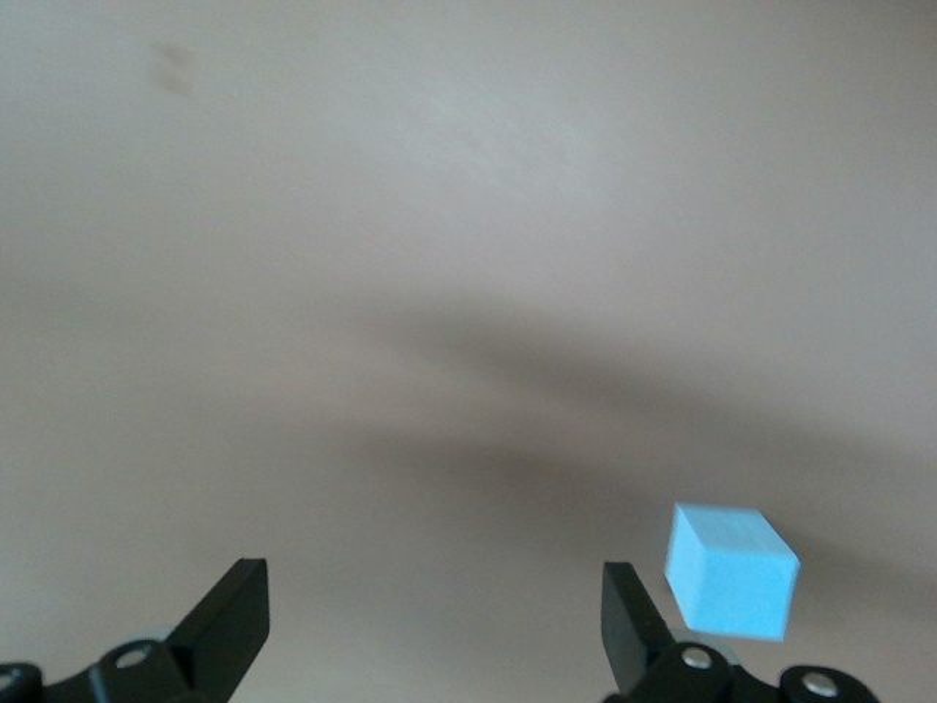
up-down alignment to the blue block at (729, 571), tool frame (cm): down by 9.0
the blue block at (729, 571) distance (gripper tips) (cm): 26.9
